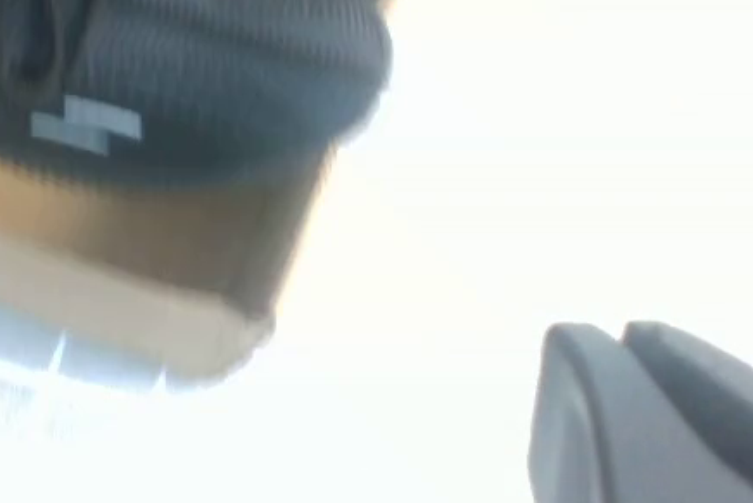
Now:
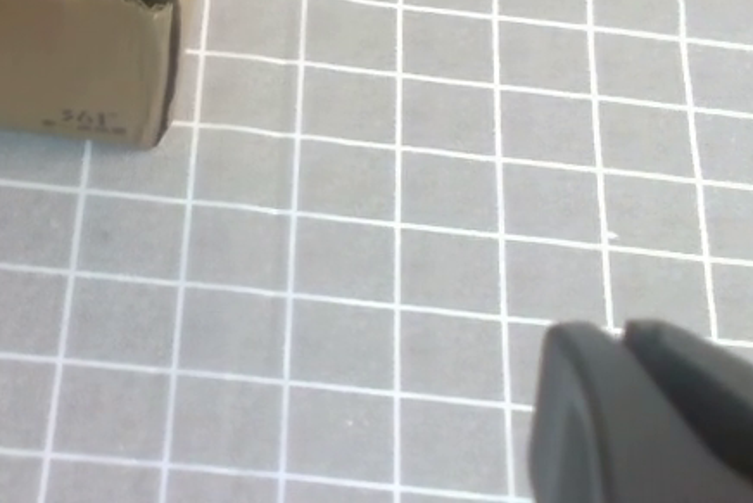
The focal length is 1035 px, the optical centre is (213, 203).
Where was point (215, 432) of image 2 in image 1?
out of view
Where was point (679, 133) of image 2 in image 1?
hidden
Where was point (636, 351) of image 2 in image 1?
on the gripper
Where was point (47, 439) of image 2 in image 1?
out of view
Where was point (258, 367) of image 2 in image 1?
out of view
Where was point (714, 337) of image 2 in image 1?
out of view
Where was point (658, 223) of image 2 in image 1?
out of view
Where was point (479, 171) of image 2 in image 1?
hidden
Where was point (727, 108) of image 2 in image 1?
out of view
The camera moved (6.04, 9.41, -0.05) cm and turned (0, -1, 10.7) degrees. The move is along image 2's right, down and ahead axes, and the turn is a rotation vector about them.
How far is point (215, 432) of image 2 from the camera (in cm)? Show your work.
Match in image 1: out of view, so can't triangulate
Estimated depth ≈ 43.0 cm
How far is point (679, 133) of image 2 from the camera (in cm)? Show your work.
Match in image 1: hidden, so can't triangulate
Estimated depth ≈ 50.9 cm
